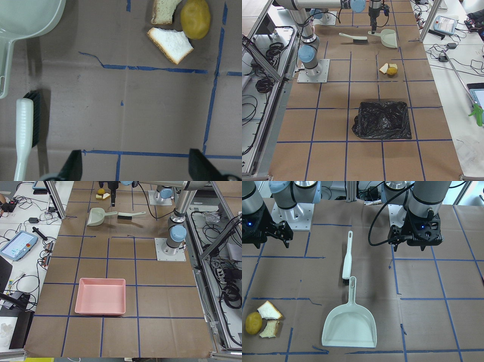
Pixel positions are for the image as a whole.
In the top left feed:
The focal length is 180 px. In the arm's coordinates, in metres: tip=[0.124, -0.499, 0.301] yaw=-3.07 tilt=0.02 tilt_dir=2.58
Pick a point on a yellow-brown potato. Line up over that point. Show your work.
Yellow-brown potato: pixel (194, 18)
Going straight down, the gripper lands at: (124, 98)
Gap right in the picture ≈ 0.156 m
Gap up in the picture ≈ 0.185 m
Picture right, in the arm's axes = (cos(yaw), sin(yaw)) = (cos(-3.07), sin(-3.07)) = (-0.997, -0.072)
Picture up, in the arm's axes = (-sin(yaw), cos(yaw)) = (0.072, -0.997)
Move = gap right × picture right + gap up × picture up = 0.156 × (-0.997, -0.072) + 0.185 × (0.072, -0.997) = (-0.142, -0.196) m
New position = tip + move = (0.124, -0.499) + (-0.142, -0.196) = (-0.018, -0.695) m
Distance to move = √((-0.142)² + (-0.196)²) = 0.242 m
Already lined up (within 0.02 m)? 0.242 ≥ 0.02, so no
